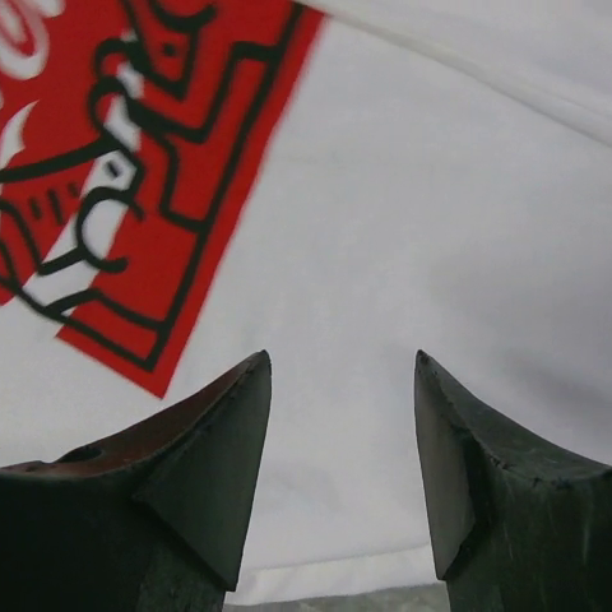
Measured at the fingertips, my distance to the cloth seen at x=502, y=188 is 11.4 centimetres.
